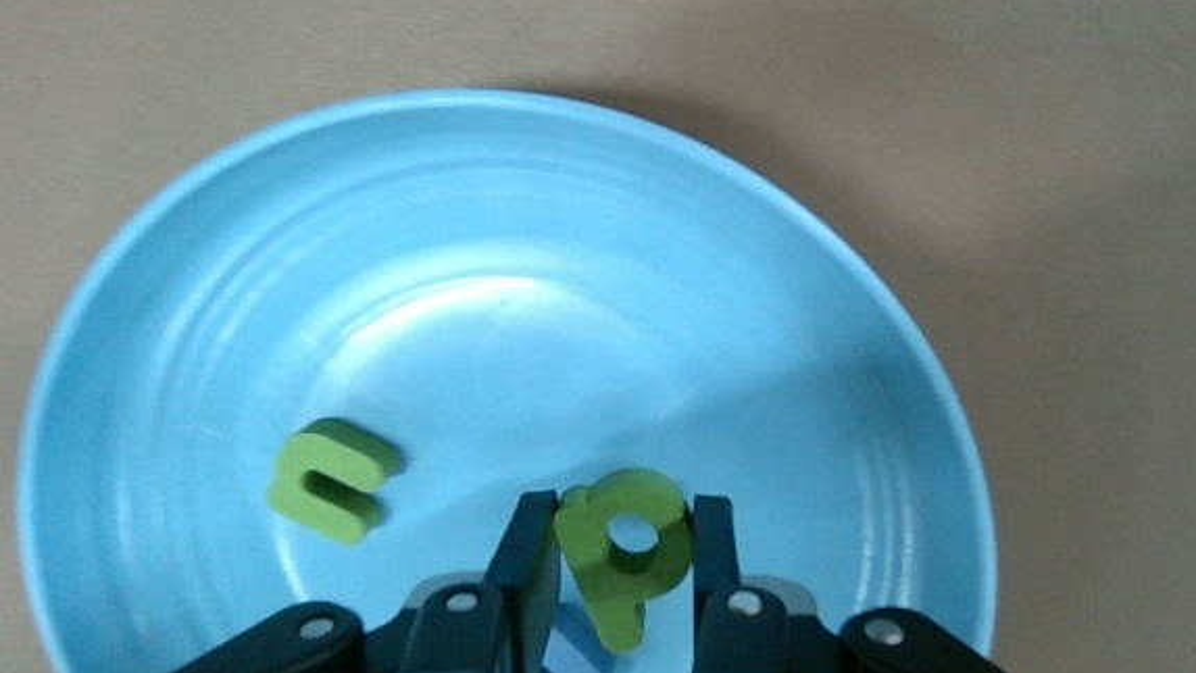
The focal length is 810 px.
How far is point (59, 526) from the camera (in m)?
0.171
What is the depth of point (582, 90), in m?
0.167
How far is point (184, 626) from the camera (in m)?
0.189
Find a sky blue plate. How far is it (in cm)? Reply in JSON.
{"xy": [538, 288], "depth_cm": 17.2}
